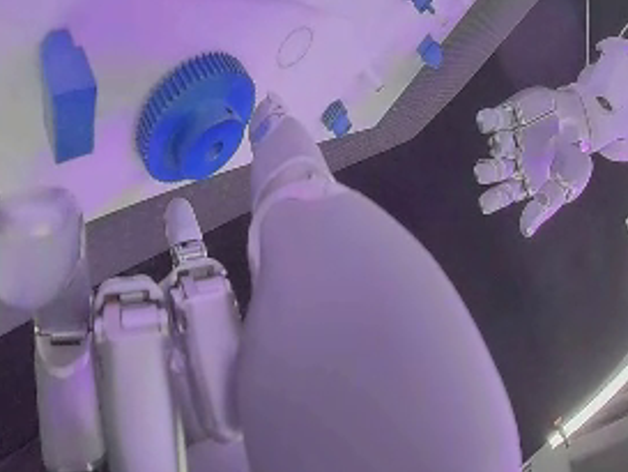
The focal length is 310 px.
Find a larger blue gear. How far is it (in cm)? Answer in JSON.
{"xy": [196, 116], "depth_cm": 12.4}
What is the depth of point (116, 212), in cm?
17.8
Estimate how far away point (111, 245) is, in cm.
20.3
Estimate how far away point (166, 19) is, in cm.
9.8
